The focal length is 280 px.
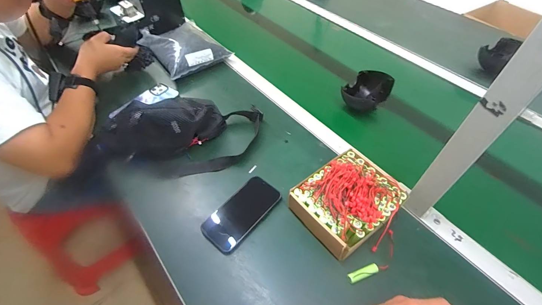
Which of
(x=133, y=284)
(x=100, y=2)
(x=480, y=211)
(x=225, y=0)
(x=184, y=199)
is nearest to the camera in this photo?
(x=184, y=199)

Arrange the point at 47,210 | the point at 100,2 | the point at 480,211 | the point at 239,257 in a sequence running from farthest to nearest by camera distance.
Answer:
the point at 100,2
the point at 47,210
the point at 480,211
the point at 239,257

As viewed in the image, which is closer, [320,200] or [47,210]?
[320,200]

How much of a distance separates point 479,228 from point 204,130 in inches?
24.63

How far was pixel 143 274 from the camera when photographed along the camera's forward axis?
3.725ft

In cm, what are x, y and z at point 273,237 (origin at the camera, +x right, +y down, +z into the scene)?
(0.5, 14.4, 47.0)

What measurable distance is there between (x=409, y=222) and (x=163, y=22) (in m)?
0.855

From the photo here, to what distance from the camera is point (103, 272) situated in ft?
3.528

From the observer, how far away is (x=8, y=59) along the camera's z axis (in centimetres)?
58.7

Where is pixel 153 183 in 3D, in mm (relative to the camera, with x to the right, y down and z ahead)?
(-234, 62, 553)

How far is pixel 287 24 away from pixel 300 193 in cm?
100.2

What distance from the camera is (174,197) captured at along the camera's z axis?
53.3cm

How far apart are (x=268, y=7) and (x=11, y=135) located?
1066mm

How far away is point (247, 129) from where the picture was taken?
63.8 centimetres

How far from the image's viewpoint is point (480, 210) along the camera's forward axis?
0.596m

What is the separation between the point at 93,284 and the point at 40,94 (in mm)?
757

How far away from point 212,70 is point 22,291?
1266 millimetres

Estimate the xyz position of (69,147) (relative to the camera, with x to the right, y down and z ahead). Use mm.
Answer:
(-441, -12, 611)

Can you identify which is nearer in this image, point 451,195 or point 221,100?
point 451,195

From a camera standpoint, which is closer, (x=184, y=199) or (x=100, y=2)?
(x=184, y=199)

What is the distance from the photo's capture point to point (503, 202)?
1.892 feet

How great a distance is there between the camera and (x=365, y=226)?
440 millimetres

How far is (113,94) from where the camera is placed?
0.725 m
